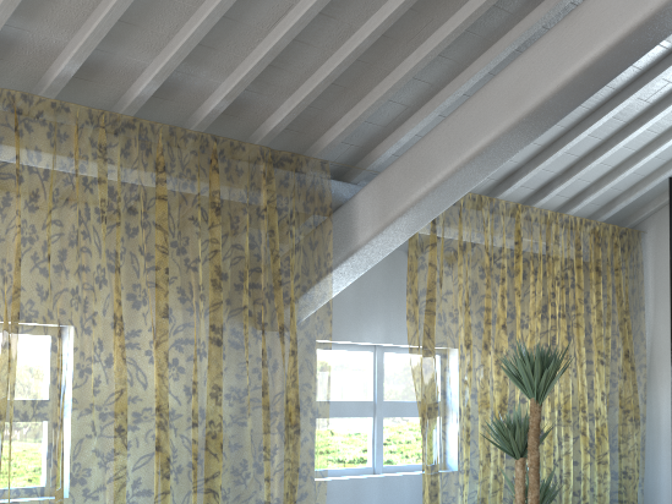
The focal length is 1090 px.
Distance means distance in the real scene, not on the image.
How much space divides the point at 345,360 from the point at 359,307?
0.40 metres

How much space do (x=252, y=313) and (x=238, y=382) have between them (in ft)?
2.33

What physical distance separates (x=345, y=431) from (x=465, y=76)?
2.76 meters

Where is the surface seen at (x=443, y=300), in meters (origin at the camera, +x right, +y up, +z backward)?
(1.30, -0.58, -13.00)

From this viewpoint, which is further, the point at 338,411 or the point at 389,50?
the point at 338,411

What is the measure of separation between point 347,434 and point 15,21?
12.8 ft

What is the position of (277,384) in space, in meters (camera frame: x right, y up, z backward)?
(-0.58, -1.32, -10.74)

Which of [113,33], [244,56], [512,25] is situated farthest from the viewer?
[512,25]

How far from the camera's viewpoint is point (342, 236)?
636cm

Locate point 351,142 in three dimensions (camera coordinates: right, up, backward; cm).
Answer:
(9, 64, -637)

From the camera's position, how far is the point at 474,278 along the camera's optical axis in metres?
13.6

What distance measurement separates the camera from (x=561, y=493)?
14173 mm

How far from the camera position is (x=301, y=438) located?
37.2 ft

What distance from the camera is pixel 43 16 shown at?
4.73m

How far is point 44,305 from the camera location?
9.68m

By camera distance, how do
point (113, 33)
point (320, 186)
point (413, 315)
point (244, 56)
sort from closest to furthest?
point (113, 33)
point (244, 56)
point (320, 186)
point (413, 315)

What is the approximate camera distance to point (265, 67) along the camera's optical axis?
539 centimetres

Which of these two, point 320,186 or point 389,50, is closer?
point 389,50

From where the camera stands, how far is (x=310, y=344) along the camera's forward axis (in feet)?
38.0

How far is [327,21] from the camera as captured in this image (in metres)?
5.33

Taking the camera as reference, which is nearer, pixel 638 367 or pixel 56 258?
pixel 56 258

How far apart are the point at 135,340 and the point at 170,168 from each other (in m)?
1.70

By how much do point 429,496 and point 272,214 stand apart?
470 cm
